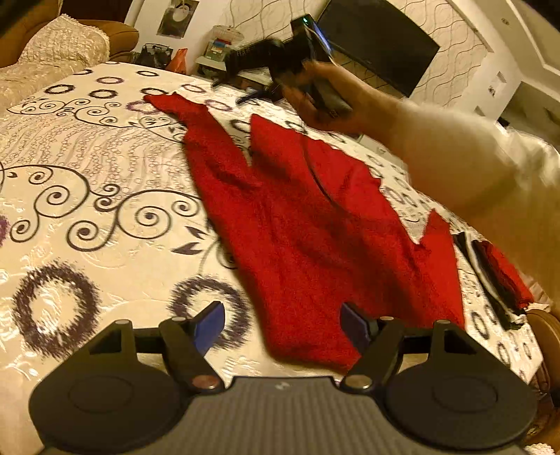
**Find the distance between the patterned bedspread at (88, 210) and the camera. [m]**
0.177 metres.

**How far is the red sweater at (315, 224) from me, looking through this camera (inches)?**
12.4 inches.

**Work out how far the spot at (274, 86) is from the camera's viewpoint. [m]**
0.337 metres.

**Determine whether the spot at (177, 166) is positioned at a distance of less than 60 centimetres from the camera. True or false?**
True.

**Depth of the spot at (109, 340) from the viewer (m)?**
0.072 metres.

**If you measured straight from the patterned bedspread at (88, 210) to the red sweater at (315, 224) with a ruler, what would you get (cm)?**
24.9 centimetres.

